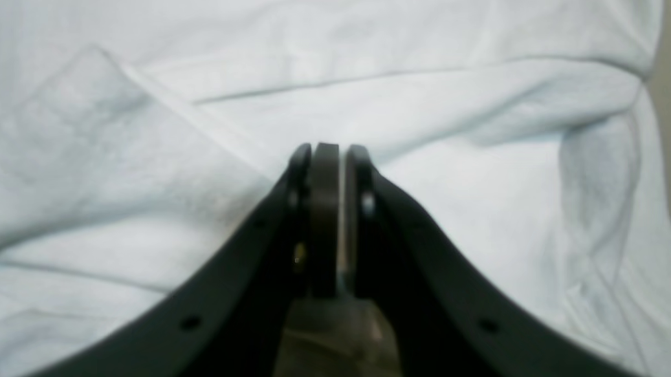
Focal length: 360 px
- the spot at 506,344 z distance from camera: 5.3cm
- the spot at 592,107 z distance from camera: 14.1cm
- the spot at 579,84 z distance from camera: 14.1cm
